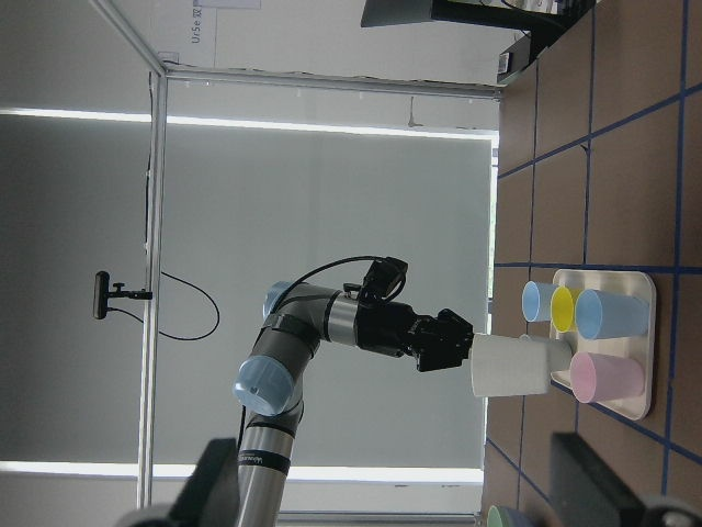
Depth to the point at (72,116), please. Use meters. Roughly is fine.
2.5 m

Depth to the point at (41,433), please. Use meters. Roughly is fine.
2.6 m

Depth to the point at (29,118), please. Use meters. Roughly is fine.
2.5 m

